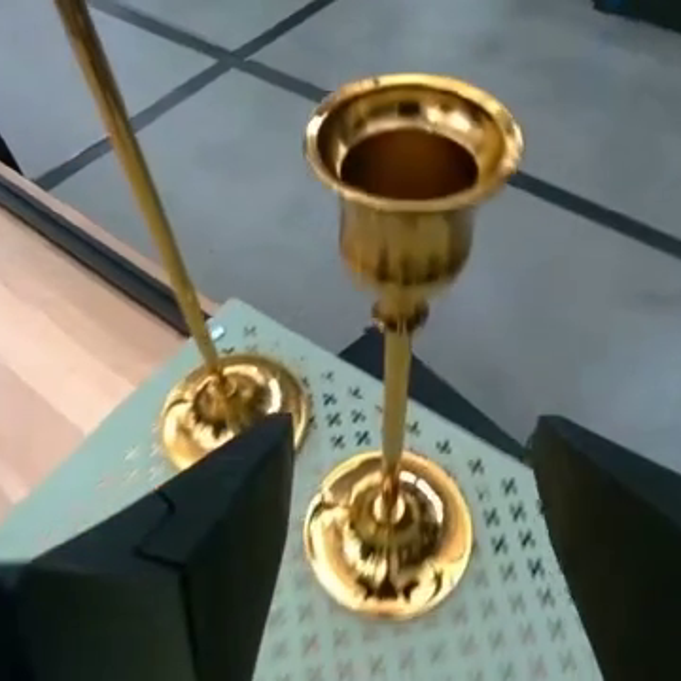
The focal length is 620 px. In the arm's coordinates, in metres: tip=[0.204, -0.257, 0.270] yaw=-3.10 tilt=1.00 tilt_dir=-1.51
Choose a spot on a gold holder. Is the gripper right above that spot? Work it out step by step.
Gold holder: pixel (411, 139)
Spot straight below the gripper: (406, 626)
Gap right in the picture: about -0.001 m
Gap up in the picture: about 0.043 m
Picture right, in the arm's axes = (cos(yaw), sin(yaw)) = (cos(-3.10), sin(-3.10)) = (-0.999, -0.042)
Picture up, in the arm's axes = (-sin(yaw), cos(yaw)) = (0.042, -0.999)
Move = gap right * picture right + gap up * picture up = -0.001 * (-0.999, -0.042) + 0.043 * (0.042, -0.999) = (0.003, -0.043) m
Goal = tip + move = (0.204, -0.257) + (0.003, -0.043) = (0.207, -0.300) m
Length of the move = sqrt(0.003^2 + (-0.043)^2) = 0.043 m
Lined up (within 0.02 m)? 0.043 >= 0.02, so no
